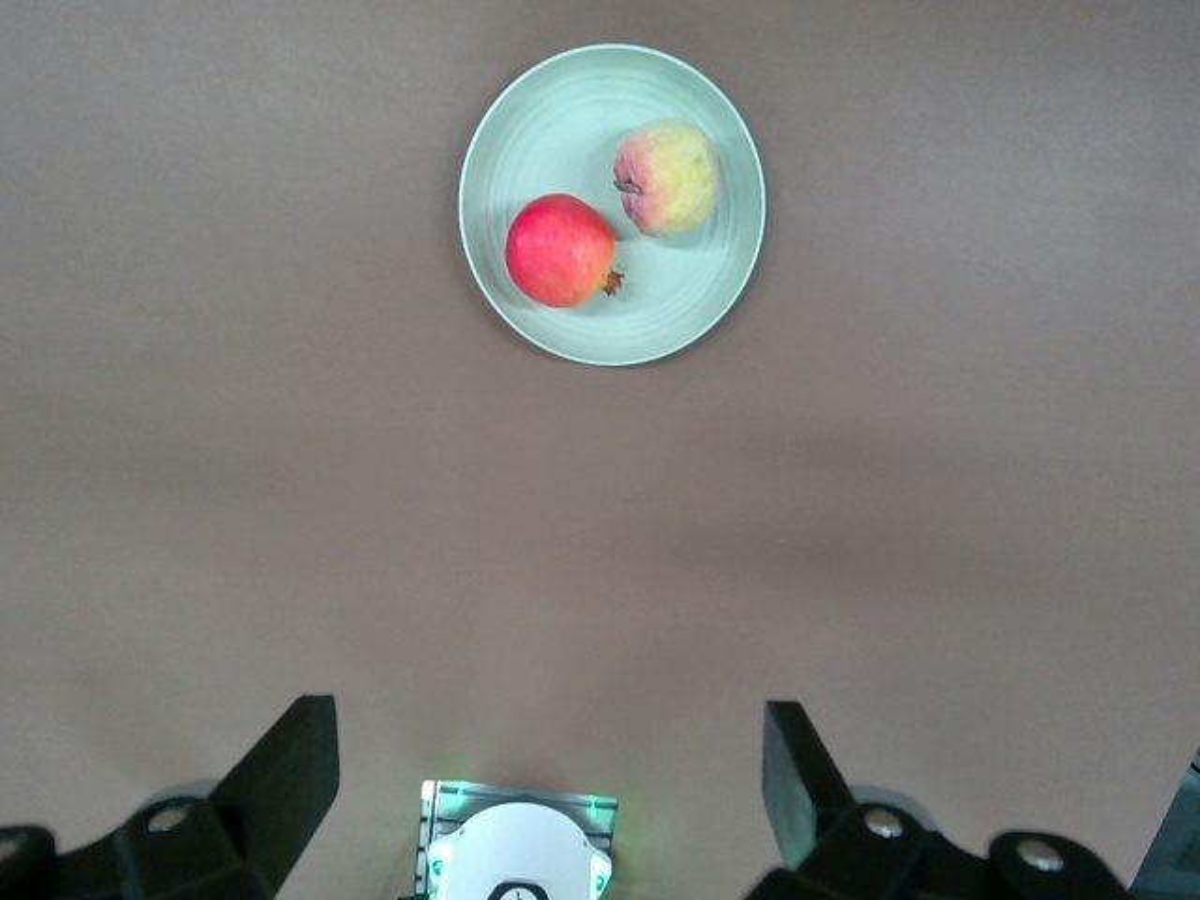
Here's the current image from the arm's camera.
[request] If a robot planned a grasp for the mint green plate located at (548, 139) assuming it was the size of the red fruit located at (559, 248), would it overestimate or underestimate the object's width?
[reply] Underestimate.
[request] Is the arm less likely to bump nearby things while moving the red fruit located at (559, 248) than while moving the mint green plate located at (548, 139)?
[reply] Yes.
